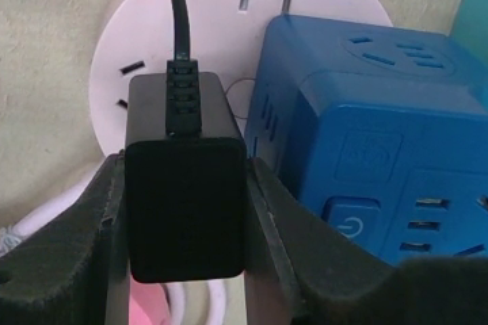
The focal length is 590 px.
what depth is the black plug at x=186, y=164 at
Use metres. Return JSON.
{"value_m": 0.122}

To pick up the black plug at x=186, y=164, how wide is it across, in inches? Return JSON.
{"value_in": 1.0}

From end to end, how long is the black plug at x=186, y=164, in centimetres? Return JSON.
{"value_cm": 5.1}

